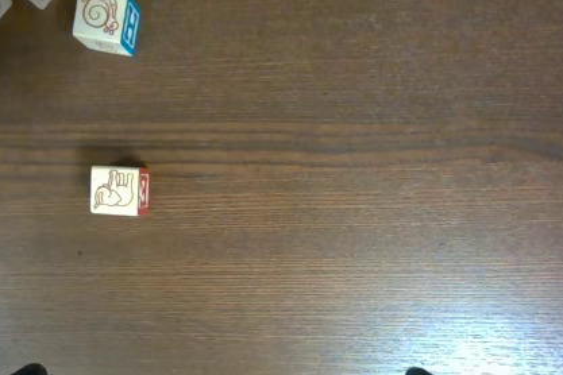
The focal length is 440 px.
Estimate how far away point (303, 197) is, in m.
0.30
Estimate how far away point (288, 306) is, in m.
0.30
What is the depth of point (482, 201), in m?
0.29
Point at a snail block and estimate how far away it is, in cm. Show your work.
Position in the image: (108, 15)
Opposite edges: (76, 16), (140, 26)
Size in the image = sqrt((140 - 76)**2 + (26 - 16)**2) = 65 px
True size ~ 4.0 cm
Depth = focal length * true size / size in the image = 440 * 4.0 / 65 = 27.1 cm
